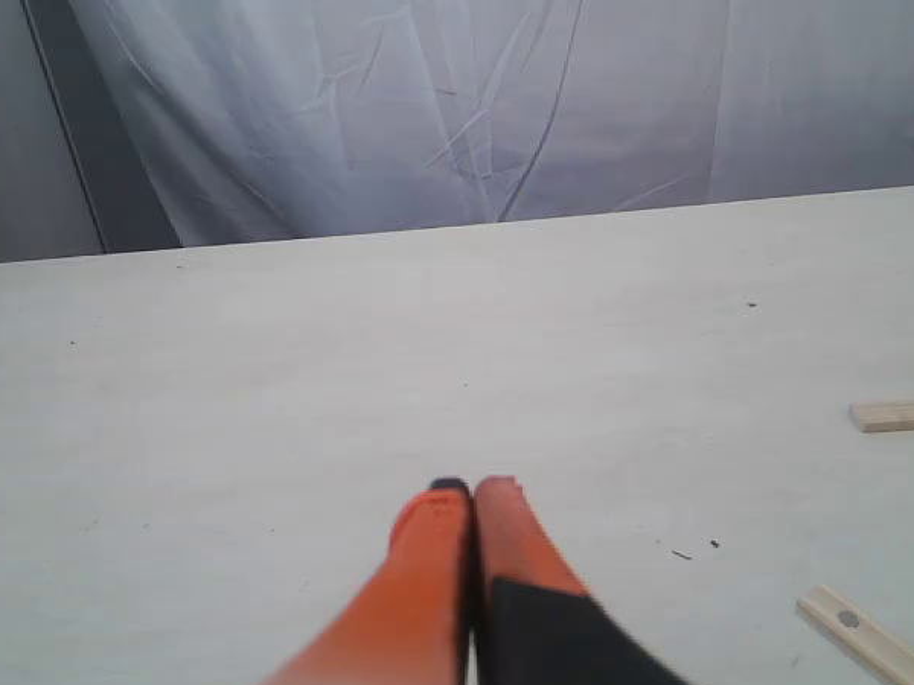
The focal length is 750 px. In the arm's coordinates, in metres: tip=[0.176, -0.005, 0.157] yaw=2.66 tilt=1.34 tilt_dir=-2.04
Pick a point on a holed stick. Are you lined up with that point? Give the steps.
Holed stick: at (882, 653)
Going straight down, the gripper lands: below the picture
Gap right in the picture ~ 0.152 m
Gap up in the picture ~ 0.091 m
Picture right, in the arm's axes = (cos(yaw), sin(yaw)) = (cos(2.66), sin(2.66)) = (-0.886, 0.463)
Picture up, in the arm's axes = (-sin(yaw), cos(yaw)) = (-0.463, -0.886)
Move = gap right * picture right + gap up * picture up = 0.152 * (-0.886, 0.463) + 0.091 * (-0.463, -0.886) = (-0.177, -0.010) m
Goal = tip + move = (0.176, -0.005) + (-0.177, -0.010) = (-0.001, -0.015) m
Length of the move = sqrt((-0.177)**2 + (-0.010)**2) = 0.177 m
Lined up (within 0.02 m)? 0.177 >= 0.02, so no
